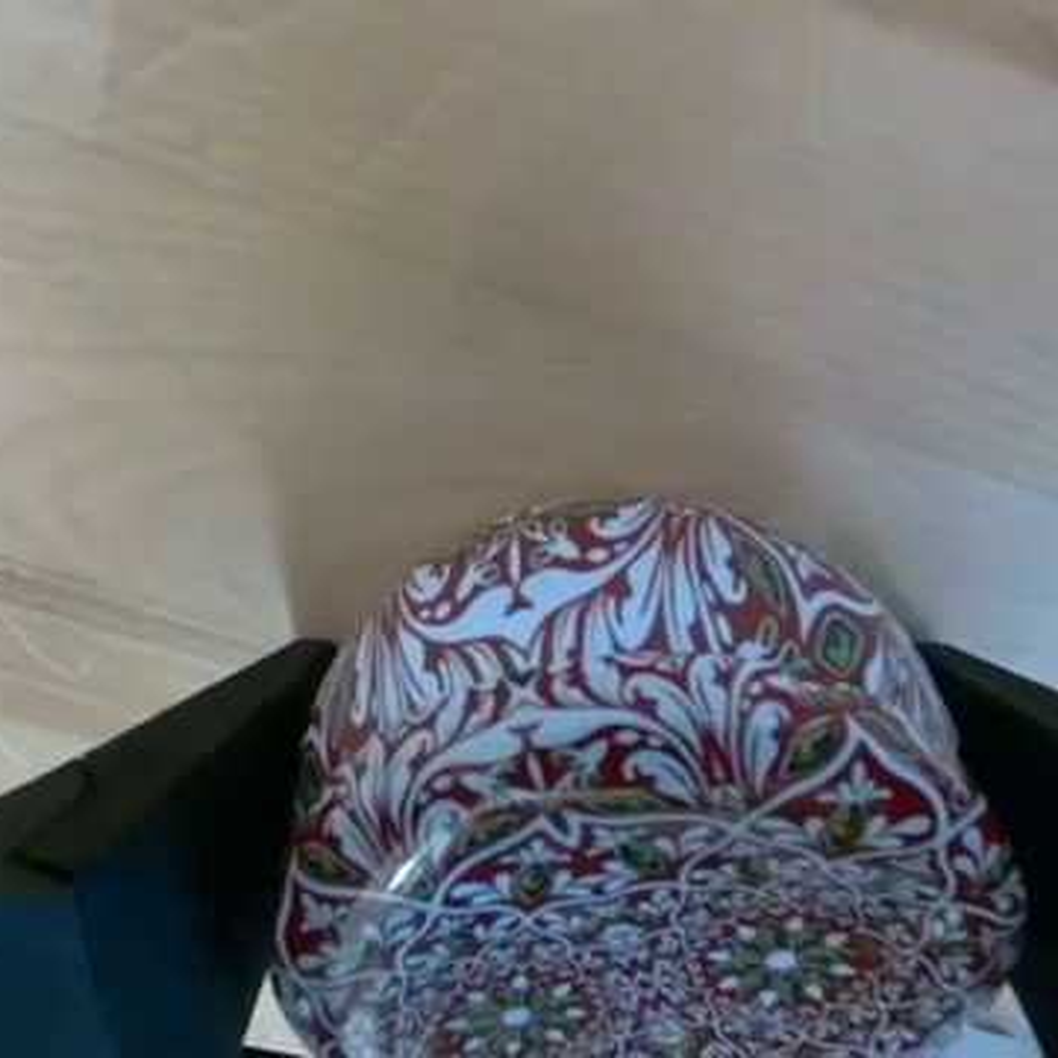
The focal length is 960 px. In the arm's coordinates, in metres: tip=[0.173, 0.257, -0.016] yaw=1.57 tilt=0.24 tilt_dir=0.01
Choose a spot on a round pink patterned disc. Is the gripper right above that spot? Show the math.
Round pink patterned disc: pixel (650, 841)
Going straight down, the gripper lands at: (631, 684)
Gap right in the image ≈ -0.002 m
Gap up in the image ≈ 0.016 m (as if seen from straight overhead; perspective puts the point's pixel below the landing spot)
Image right, in the arm's axes = (cos(yaw), sin(yaw)) = (cos(1.57), sin(1.57)) = (0.001, 1.000)
Image up, in the arm's axes = (-sin(yaw), cos(yaw)) = (-1.000, 0.001)
Move = gap right · image right + gap up · image up = -0.002 · (0.001, 1.000) + 0.016 · (-1.000, 0.001) = (-0.016, -0.002) m
Target = tip + move = (0.173, 0.257) + (-0.016, -0.002) = (0.157, 0.255) m
Distance to move = √((-0.016)² + (-0.002)²) = 0.016 m
Lined up (within 0.02 m)? 0.016 < 0.02, so yes
